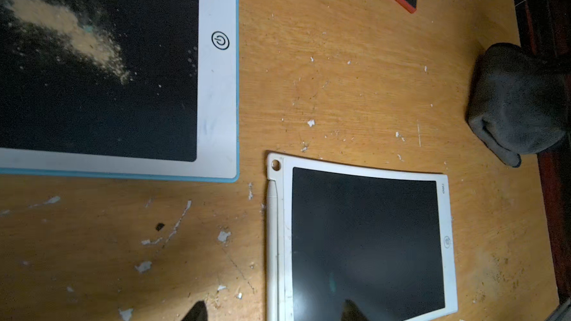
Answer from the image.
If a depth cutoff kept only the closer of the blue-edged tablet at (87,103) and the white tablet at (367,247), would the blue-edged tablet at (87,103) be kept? yes
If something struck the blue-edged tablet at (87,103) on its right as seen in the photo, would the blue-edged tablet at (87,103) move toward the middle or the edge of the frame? the edge
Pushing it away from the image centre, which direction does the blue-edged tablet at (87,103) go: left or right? left
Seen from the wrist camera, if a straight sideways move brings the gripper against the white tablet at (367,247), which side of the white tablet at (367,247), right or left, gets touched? left
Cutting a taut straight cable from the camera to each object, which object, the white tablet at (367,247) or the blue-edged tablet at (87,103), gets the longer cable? the white tablet
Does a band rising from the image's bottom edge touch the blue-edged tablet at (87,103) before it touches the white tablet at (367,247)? no
